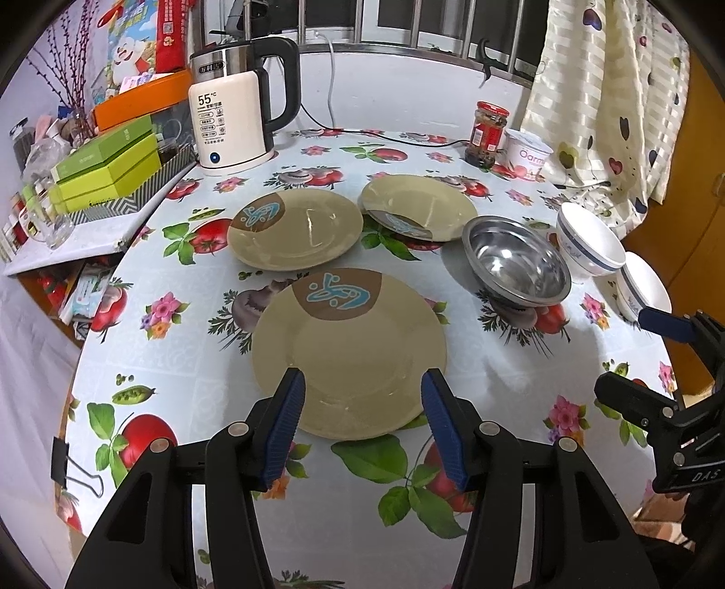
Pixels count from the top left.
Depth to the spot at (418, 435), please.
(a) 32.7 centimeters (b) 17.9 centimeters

b

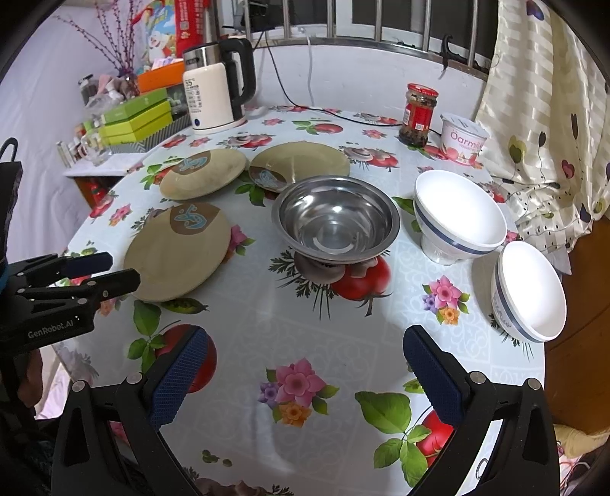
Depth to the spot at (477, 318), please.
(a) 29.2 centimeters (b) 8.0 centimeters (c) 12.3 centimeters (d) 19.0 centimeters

d

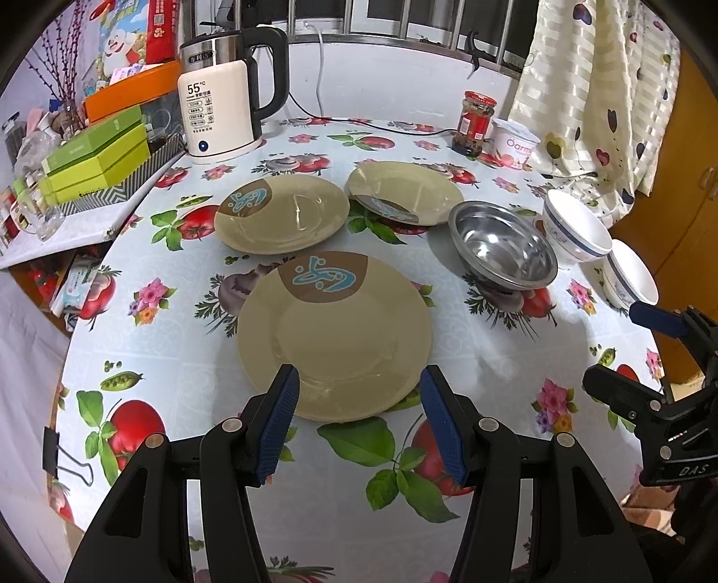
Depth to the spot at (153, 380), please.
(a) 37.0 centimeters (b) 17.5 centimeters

b

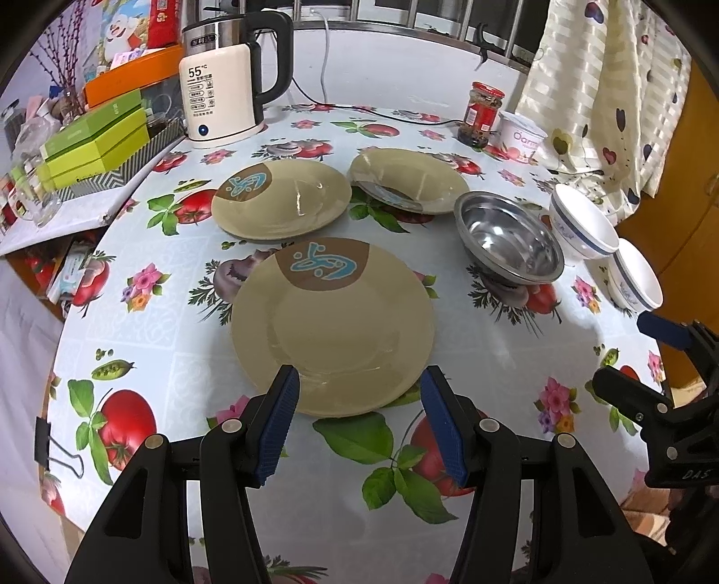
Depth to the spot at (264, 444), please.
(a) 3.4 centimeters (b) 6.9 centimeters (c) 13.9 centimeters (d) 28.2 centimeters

b

